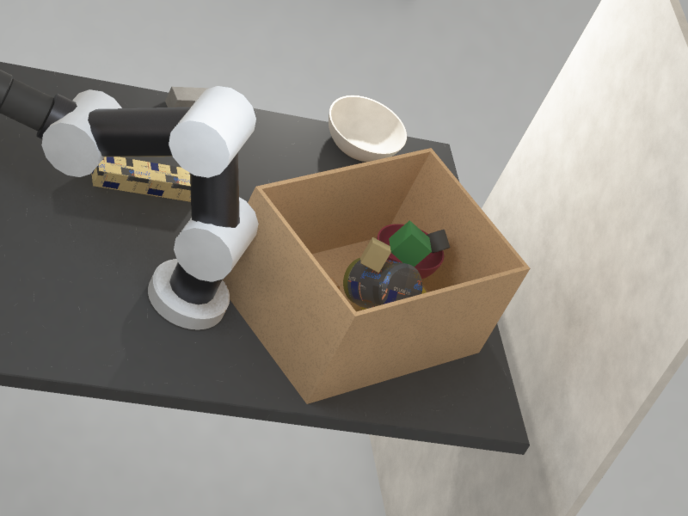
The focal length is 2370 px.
the jar distance from lens ... 13 ft
spatial distance the block at [375, 254] to the bowl at [365, 128] ... 2 ft
